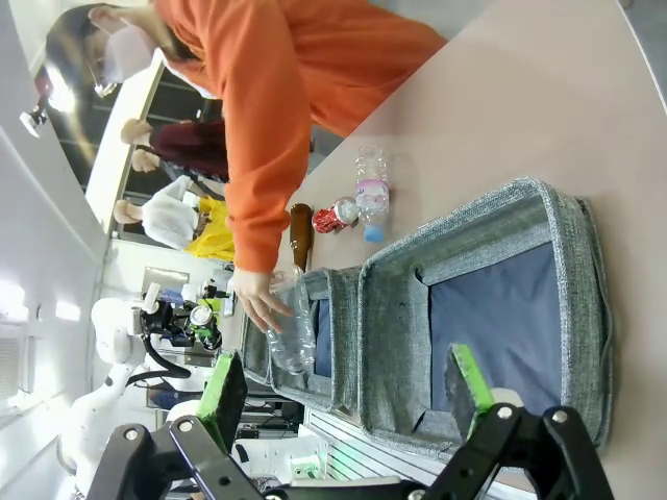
If the robot picked up the square grey woven-fabric basket at (524,216), it would carry it to the small plastic bottle at (371,166) by moving it to the left in the frame.
Relative to the square grey woven-fabric basket at (524,216), the small plastic bottle at (371,166) in camera depth is farther.
